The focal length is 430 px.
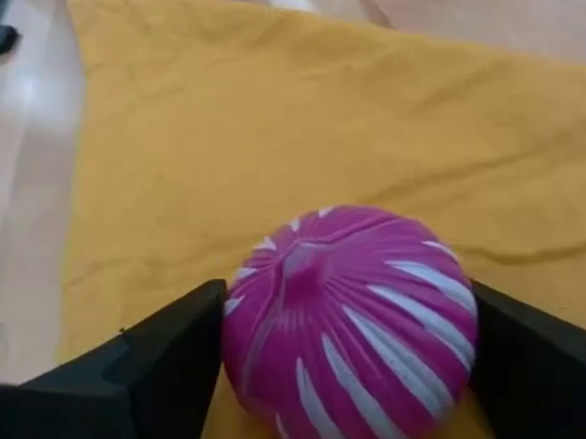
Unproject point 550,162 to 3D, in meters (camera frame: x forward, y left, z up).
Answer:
(0.126, -0.076, 0.017)

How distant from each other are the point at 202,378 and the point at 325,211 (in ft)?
0.15

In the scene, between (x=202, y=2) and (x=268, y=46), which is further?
(x=202, y=2)

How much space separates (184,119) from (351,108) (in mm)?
71

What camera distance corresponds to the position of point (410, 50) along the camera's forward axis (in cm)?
17.0

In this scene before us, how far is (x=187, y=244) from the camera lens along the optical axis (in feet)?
0.46

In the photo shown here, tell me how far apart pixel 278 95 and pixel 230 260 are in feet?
0.26

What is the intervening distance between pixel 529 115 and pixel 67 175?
0.602ft

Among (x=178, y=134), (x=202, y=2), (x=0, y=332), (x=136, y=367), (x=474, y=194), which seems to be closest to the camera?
(x=136, y=367)

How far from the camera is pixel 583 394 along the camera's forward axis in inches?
2.43

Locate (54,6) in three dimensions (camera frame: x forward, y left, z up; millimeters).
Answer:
(307, 171, 153)

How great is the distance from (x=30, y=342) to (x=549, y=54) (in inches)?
8.37

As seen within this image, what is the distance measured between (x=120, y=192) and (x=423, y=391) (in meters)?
0.13

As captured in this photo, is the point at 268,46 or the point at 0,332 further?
the point at 268,46

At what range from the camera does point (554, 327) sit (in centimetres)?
7.5

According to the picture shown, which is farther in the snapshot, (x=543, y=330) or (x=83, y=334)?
(x=83, y=334)

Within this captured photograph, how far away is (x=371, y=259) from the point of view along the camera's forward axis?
0.09m

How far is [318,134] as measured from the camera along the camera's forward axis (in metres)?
0.16

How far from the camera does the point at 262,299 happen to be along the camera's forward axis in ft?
0.29

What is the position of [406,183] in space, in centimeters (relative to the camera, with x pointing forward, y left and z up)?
(13.4, -3.5, 1.1)

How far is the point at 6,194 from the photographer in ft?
0.63

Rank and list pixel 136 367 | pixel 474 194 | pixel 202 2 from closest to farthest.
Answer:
1. pixel 136 367
2. pixel 474 194
3. pixel 202 2

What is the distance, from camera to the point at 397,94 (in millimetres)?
159
